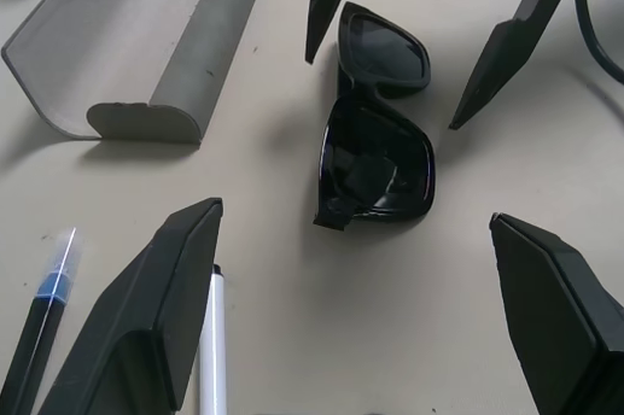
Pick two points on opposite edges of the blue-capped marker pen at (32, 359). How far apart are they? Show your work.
Real size ~ 1.2 cm
Edges: (15, 353), (44, 364)
Size in pixels = sqrt((44 - 15)**2 + (364 - 353)**2) = 31 px
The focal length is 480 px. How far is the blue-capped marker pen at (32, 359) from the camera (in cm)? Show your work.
Distance = focal length * real size / size in pixels = 480 * 1.2 / 31 = 18.6 cm
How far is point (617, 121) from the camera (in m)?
0.233
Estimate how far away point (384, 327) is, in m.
0.181
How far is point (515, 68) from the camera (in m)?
0.215
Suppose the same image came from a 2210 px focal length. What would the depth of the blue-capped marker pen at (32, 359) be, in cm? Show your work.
Distance = focal length * real size / size in pixels = 2210 * 1.2 / 31 = 85.5 cm
